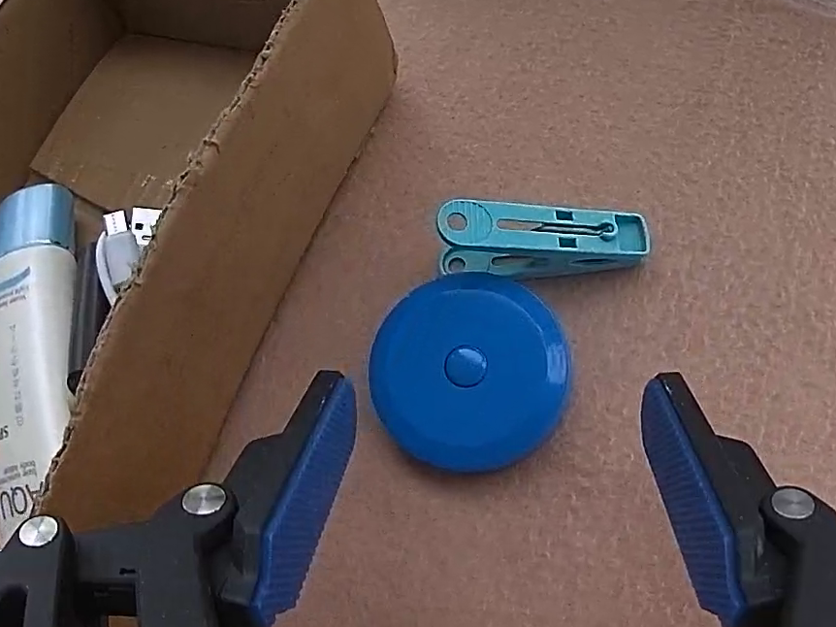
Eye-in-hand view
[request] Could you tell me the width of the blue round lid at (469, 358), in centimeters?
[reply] About 4.9 cm.
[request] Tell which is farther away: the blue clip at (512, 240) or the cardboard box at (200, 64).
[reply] The cardboard box.
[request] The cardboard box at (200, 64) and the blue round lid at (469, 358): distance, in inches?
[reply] About 6.5 in.
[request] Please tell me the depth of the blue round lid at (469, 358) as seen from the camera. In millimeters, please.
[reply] About 141 mm.
